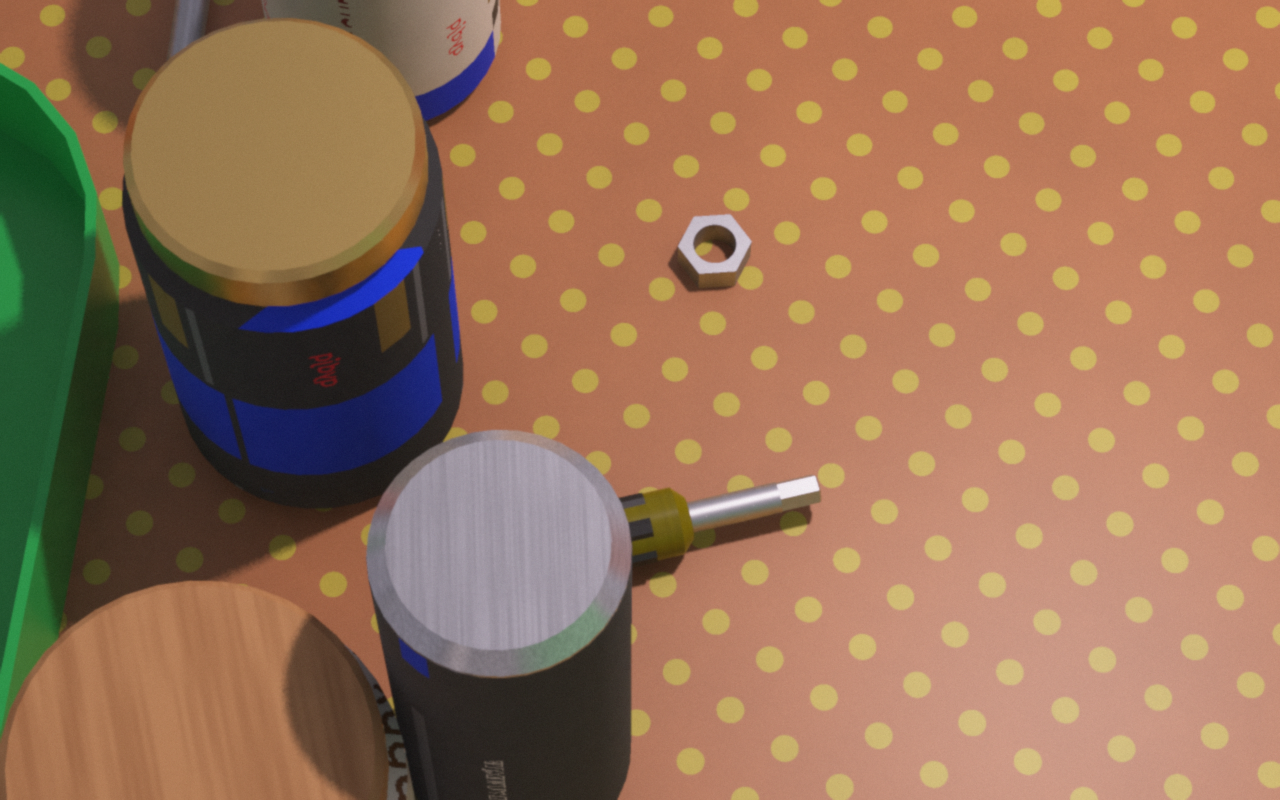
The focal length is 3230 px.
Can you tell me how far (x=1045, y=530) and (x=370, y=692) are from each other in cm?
19.6

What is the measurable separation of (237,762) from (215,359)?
0.321ft

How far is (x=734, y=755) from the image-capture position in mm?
764

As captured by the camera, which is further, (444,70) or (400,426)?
(444,70)

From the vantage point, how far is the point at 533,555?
0.641m

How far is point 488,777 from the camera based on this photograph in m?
0.694

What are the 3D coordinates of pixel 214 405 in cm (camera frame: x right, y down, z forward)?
(-9.8, 0.1, 74.1)

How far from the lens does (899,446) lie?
79.7cm

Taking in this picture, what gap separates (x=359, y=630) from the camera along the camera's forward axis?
2.548ft

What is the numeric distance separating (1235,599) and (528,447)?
0.705 feet

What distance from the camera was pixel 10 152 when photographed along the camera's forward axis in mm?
826

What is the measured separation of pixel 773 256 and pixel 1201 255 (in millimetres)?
109

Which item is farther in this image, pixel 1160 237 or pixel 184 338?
pixel 1160 237

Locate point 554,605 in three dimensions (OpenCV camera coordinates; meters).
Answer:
(-0.017, 0.040, 0.636)

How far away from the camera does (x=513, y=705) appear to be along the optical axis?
2.135 feet

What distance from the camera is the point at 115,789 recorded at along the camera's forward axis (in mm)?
662

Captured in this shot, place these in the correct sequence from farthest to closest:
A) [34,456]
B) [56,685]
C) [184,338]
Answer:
[34,456] > [184,338] > [56,685]
